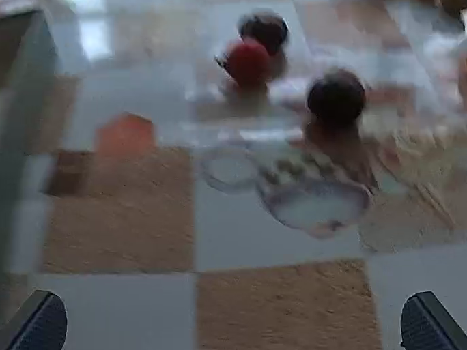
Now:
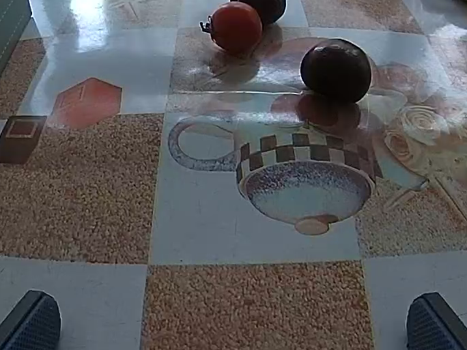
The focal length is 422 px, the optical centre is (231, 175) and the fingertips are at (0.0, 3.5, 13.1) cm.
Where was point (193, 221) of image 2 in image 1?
[227, 233]
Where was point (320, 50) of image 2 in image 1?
[321, 82]
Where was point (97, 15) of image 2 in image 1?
[118, 50]
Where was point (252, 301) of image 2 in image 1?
[280, 296]
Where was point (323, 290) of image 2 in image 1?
[335, 282]
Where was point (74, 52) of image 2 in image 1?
[102, 87]
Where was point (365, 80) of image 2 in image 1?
[361, 104]
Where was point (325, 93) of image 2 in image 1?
[327, 118]
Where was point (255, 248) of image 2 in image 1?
[278, 252]
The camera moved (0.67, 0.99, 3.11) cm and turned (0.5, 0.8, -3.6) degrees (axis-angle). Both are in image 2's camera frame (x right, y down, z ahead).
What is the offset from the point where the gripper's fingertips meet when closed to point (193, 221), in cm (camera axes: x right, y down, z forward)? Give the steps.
Same point in image 1: (227, 233)
Lens distortion: small
With the camera's turn undone = (227, 233) rotated by (-0.5, -0.8, 3.6) degrees = (217, 236)
Disparity in x = 217 - 193 = 24 px
Pixels from centre = 217 - 231 = -14 px
Depth = (focal length × move right - pixels from centre × move ahead) / disparity = (422 × 0.67 - (-14) × 3.11) / 24 = (282.74 - (-43.54)) / 24 = 326.28 / 24 = 13.6 cm
Right of the camera = (x - centre x) × depth / focal length = (193 - 231) × 13.6 / 422 = -1.2 cm
Down from the camera = (y - centre y) × depth / focal length = (221 - 175) × 13.6 / 422 = 1.5 cm
Offset = (right, down, depth) - fingertips = (-1.2, 1.5, 13.6) - (0.0, 3.5, 13.1) = (-1.2, -2.0, 0.5) cm
Between the fingers? maybe
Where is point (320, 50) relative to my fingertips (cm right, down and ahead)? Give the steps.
Same point in image 1: (321, 82)
Lens distortion: too large to triangulate
Depth by eye ≈ 15.7 cm
Right of the camera ≈ 3.5 cm
Down from the camera ≈ -4.9 cm
Offset = (right, down, depth) - fingertips = (3.5, -4.9, 15.7) - (0.0, 3.5, 13.1) = (3.5, -8.4, 2.6) cm
Between the fingers? no
